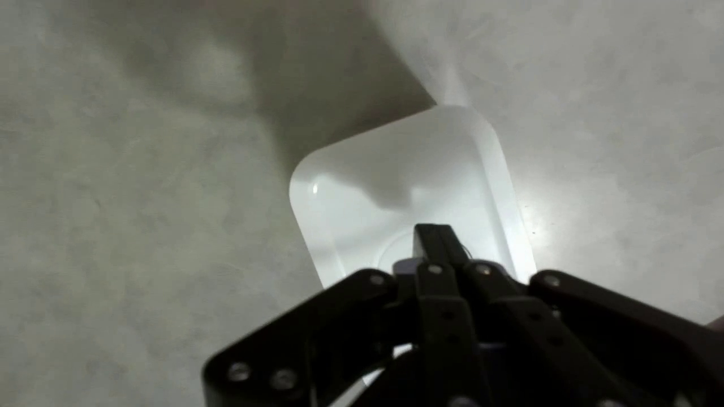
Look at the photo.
**distance from camera to the point at column 163, row 229 (millimetres)? Format: JSON**
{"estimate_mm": 411}

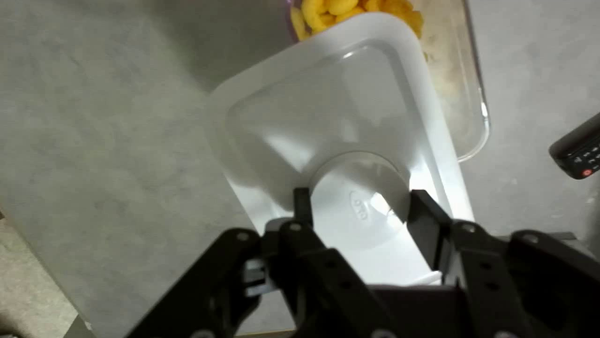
**distance from camera to the point at column 108, row 207 (millimetres)? Format: JSON**
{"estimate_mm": 482}

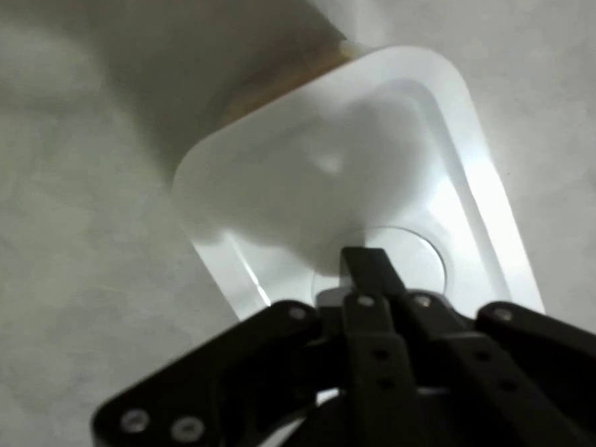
**distance from camera to the point at column 569, row 229 (millimetres)? Format: JSON**
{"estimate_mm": 368}

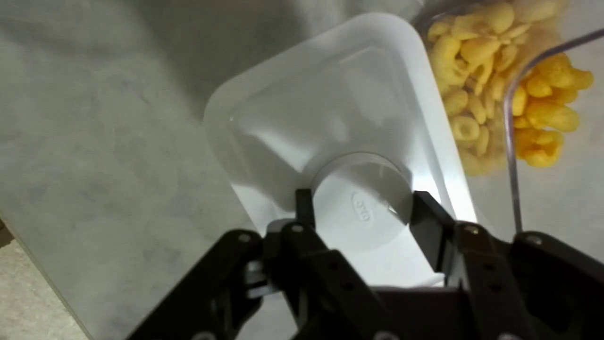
**distance from camera to the point at column 68, row 276 (millimetres)? Format: JSON**
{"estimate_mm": 446}

